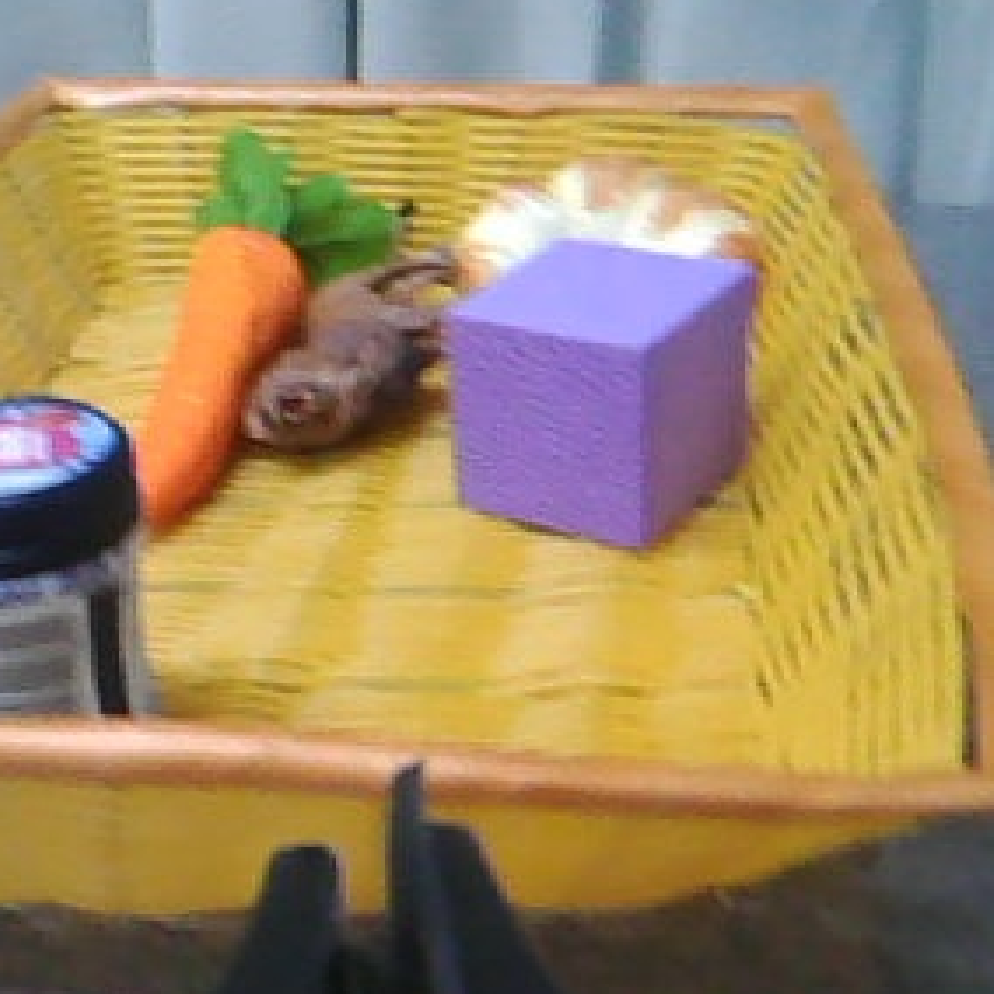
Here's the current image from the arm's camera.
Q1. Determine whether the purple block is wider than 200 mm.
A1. No

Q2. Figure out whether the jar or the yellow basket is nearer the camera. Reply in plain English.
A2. Looking at the yellow basket and the jar, the camera sits closer to the jar.

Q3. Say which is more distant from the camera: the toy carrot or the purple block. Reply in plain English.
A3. For the toy carrot versus the purple block, the deeper object is the toy carrot.

